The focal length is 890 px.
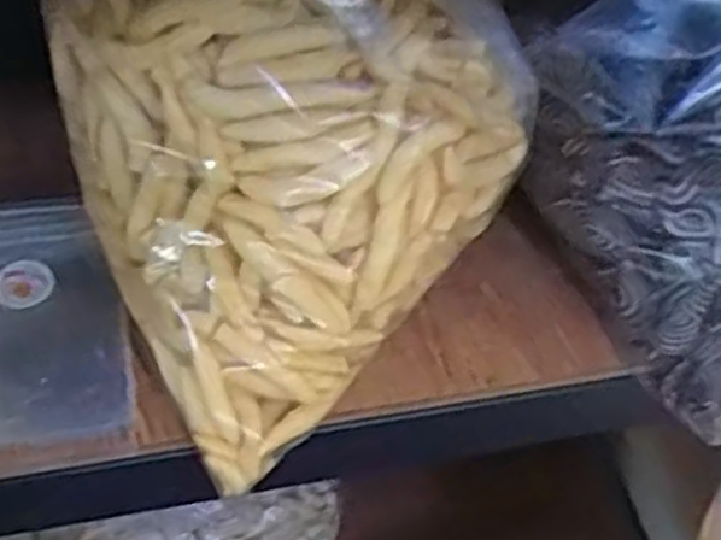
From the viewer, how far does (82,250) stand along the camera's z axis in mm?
488

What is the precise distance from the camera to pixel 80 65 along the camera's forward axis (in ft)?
1.25

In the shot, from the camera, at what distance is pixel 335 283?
1.253 ft

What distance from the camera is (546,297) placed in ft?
1.60

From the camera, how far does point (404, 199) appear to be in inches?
14.86

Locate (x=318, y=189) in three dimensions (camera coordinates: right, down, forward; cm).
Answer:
(-1.7, -3.3, 36.4)

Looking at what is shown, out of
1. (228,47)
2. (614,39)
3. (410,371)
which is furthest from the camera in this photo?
(410,371)

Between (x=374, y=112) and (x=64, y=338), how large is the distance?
7.94 inches

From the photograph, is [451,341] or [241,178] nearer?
[241,178]

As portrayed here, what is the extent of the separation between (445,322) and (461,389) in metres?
0.04

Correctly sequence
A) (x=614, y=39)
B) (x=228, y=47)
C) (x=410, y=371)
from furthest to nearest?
(x=410, y=371)
(x=614, y=39)
(x=228, y=47)

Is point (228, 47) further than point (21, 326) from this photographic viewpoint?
No

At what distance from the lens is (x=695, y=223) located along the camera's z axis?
40.8cm

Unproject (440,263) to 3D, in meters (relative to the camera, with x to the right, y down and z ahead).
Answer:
(0.037, -0.003, 0.414)

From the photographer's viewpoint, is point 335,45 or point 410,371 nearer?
point 335,45

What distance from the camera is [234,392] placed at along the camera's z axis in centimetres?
38.5

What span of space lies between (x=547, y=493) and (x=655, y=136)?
666 mm

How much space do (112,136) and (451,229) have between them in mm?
152

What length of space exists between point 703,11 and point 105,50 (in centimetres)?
25.7

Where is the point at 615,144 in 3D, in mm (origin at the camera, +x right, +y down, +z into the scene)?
(113, -56, 400)

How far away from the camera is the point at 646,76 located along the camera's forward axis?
0.41 m

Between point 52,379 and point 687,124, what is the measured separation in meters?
0.31

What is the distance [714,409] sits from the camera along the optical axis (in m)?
0.45
